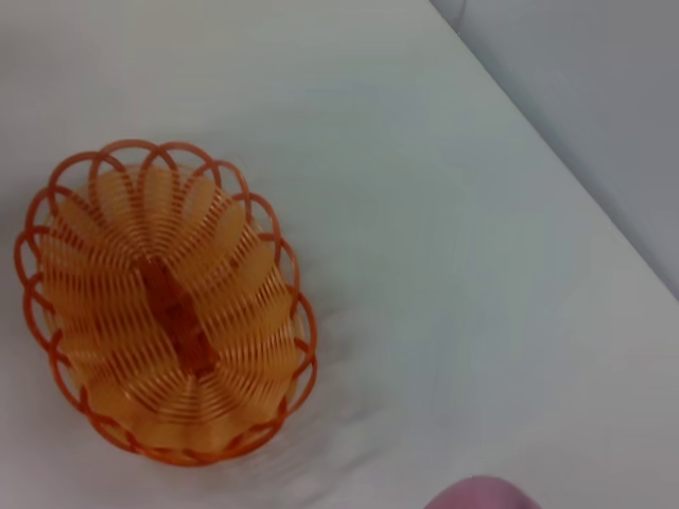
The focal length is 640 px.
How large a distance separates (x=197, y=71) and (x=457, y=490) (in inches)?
12.24

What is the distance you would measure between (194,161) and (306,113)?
9.4 cm

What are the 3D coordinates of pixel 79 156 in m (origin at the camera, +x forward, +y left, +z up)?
(0.326, 0.135, 0.050)

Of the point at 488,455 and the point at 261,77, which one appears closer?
the point at 488,455

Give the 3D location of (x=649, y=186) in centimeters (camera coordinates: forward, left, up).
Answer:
(38.9, -18.2, 4.2)

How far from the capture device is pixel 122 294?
0.335m

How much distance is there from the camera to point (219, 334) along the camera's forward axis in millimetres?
332

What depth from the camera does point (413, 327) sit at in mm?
359

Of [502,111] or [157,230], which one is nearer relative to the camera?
[157,230]

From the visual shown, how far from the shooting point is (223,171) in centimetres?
39.2

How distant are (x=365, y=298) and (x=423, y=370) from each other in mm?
52

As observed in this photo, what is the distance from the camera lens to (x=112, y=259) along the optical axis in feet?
1.122

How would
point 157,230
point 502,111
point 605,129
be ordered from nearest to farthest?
point 157,230
point 605,129
point 502,111

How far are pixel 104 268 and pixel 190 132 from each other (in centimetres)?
11.5

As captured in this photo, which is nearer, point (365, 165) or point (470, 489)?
point (470, 489)

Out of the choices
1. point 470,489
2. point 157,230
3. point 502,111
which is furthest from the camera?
point 502,111

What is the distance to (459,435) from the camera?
331 millimetres

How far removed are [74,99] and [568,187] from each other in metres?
0.324

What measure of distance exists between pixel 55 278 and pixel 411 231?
0.199 metres

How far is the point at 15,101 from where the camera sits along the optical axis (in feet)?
1.328

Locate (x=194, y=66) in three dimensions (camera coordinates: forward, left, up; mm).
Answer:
(440, 103, 130)

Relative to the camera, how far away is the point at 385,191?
1.335 ft

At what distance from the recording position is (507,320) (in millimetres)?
369
